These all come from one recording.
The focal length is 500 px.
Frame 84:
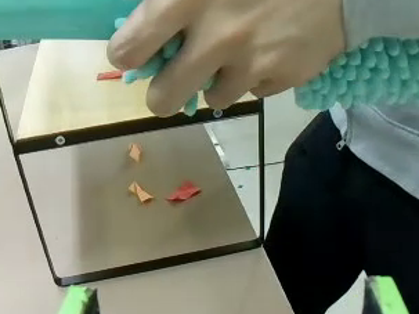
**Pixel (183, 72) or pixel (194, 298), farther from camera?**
pixel (194, 298)

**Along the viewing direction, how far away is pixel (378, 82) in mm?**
210 millimetres

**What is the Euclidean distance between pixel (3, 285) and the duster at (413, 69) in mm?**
427 millimetres

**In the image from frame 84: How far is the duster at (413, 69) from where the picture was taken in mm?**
206 millimetres

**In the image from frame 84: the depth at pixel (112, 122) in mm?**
392 millimetres

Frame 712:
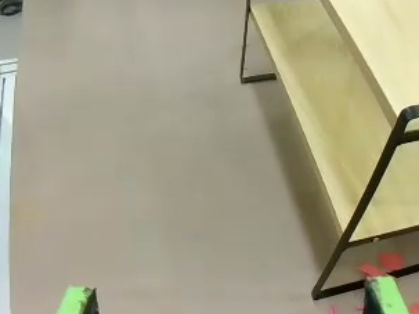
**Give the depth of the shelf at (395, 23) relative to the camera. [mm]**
430 millimetres

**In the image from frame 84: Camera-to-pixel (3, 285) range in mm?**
463 millimetres

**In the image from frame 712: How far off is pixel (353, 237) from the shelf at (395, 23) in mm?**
222 millimetres

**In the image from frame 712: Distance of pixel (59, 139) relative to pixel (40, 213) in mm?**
138 millimetres

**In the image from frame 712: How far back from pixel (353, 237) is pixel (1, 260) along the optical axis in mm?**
297 millimetres

